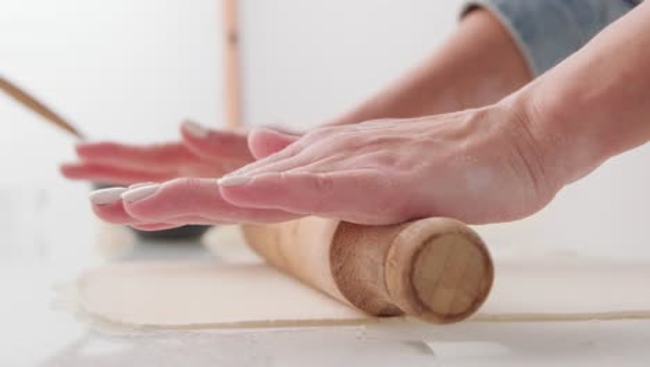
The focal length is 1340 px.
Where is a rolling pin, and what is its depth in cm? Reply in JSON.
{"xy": [384, 264], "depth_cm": 59.6}
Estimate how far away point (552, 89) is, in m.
0.622
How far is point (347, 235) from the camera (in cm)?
63.4
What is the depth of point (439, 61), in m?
0.877
